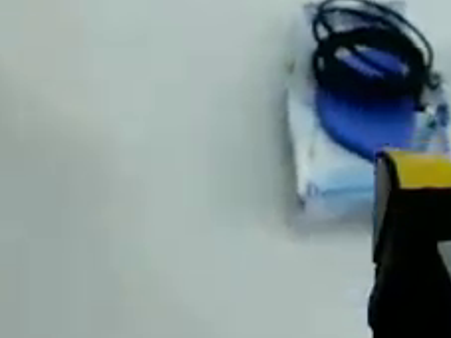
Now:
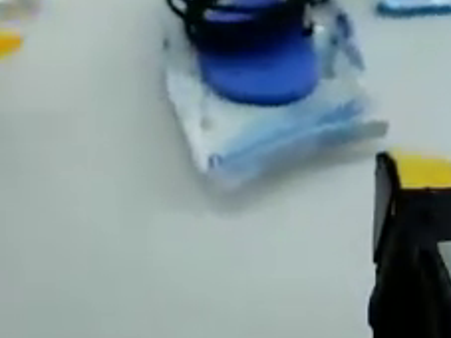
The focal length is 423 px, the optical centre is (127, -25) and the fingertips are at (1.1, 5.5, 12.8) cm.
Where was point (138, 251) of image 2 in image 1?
[212, 250]
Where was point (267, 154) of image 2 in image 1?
[355, 201]
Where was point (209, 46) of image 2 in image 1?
[328, 85]
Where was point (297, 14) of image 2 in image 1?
[414, 90]
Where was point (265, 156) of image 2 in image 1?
[353, 202]
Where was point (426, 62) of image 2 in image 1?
out of view
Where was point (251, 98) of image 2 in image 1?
[353, 146]
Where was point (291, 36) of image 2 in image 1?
[401, 106]
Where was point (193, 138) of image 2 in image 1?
[300, 163]
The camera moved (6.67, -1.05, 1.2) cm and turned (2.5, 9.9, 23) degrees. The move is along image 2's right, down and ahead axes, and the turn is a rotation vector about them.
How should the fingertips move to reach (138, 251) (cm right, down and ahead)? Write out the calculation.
In image 1: (212, 250)
Lens distortion: too large to triangulate
Depth by eye ≈ 19.3 cm
Right of the camera ≈ 0.5 cm
Down from the camera ≈ 15.0 cm
From the fingertips = (right, down, depth) - fingertips = (0.5, 15.0, 19.3) - (1.1, 5.5, 12.8) = (-0.6, 9.5, 6.5) cm
Between the fingers? no
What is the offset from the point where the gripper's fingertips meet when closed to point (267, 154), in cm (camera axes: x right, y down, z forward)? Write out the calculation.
In image 1: (355, 201)
Lens distortion: too large to triangulate
Depth by eye ≈ 19.0 cm
Right of the camera ≈ 7.0 cm
Down from the camera ≈ 9.0 cm
From the fingertips = (right, down, depth) - fingertips = (7.0, 9.0, 19.0) - (1.1, 5.5, 12.8) = (5.9, 3.5, 6.2) cm
Between the fingers? no
